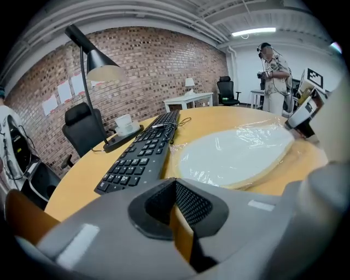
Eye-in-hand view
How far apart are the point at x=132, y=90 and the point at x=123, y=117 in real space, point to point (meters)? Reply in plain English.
distance from the point at x=132, y=90 to the point at x=123, y=117 is roughly 1.18 meters
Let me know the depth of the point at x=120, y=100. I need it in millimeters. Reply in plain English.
In camera coordinates, the point at x=120, y=100 has a depth of 1091 millimeters.
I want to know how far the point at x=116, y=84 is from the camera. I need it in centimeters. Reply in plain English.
Looking through the camera, the point at x=116, y=84 is about 98 centimeters away.
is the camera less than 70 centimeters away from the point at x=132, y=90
no
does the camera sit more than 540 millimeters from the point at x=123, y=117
no
